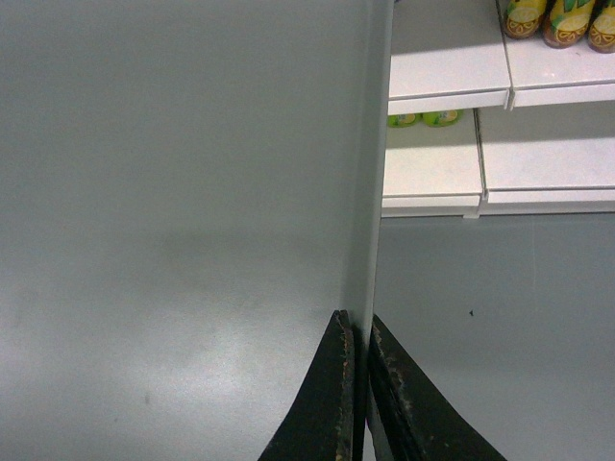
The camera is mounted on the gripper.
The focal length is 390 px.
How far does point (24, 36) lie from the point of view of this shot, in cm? Maybe 16.3 cm.
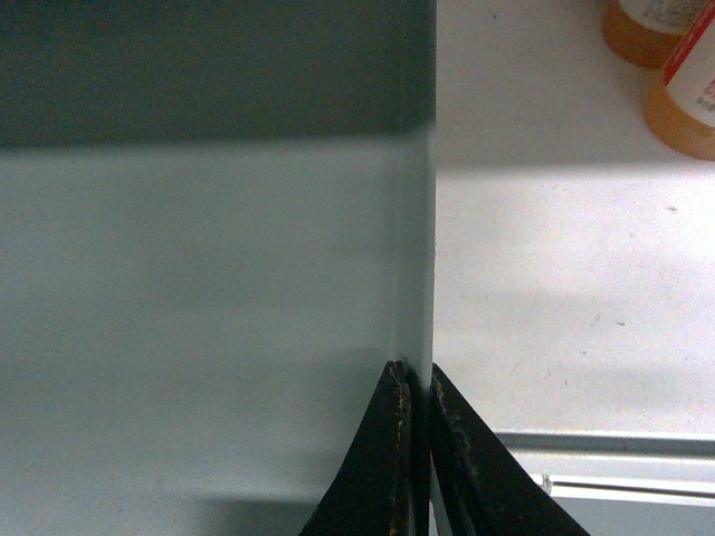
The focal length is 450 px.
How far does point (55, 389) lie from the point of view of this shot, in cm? Maybe 11.7 cm.
